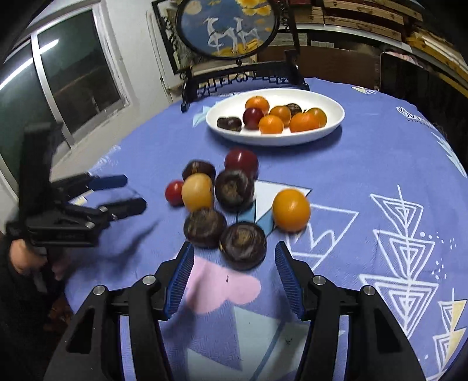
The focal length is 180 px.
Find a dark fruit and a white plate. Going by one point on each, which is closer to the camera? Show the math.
Dark fruit: pixel (242, 242), depth ≈ 14.2 cm
White plate: pixel (233, 106), depth ≈ 36.3 cm
Depths: 14.2 < 36.3
Closer to the camera: dark fruit
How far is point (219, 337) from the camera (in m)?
0.107
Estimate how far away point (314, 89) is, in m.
0.450
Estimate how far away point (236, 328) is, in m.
0.112
